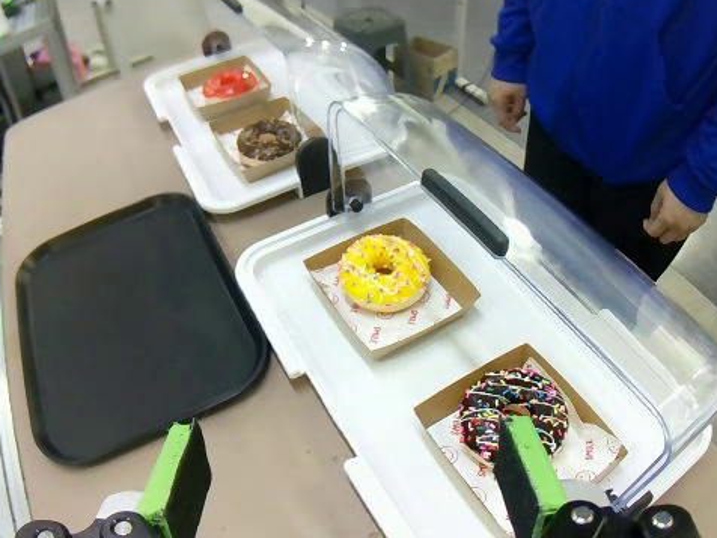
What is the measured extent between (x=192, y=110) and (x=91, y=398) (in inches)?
20.94

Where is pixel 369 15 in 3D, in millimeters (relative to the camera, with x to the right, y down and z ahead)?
(45, -1237, 2476)

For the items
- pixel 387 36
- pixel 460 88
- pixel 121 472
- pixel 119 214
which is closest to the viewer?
pixel 121 472

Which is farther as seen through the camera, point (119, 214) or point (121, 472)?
point (119, 214)

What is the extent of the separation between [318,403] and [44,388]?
11.95 inches

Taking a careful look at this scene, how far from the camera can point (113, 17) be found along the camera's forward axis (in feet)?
7.843

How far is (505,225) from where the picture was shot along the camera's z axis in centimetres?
36.0

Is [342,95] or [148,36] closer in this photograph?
[342,95]

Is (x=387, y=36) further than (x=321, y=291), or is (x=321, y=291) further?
(x=387, y=36)

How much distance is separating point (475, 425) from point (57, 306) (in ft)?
1.616

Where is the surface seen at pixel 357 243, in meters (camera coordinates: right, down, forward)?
(-0.001, -0.027, 0.573)

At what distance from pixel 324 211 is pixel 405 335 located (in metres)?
0.216

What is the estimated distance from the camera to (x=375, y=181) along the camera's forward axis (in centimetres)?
69.9

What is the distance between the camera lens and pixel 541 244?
35.2 centimetres

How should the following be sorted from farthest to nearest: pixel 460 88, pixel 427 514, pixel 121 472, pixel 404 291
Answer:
1. pixel 460 88
2. pixel 404 291
3. pixel 121 472
4. pixel 427 514

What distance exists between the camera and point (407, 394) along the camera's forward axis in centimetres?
48.8

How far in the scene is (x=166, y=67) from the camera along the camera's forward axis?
3.257 ft

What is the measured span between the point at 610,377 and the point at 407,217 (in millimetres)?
278

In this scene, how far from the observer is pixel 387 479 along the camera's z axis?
1.406ft

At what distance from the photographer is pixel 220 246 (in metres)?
0.631

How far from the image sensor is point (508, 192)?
0.404 metres

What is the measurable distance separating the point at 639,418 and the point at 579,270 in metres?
0.202

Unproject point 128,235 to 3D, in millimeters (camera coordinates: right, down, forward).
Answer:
(-298, -42, 664)
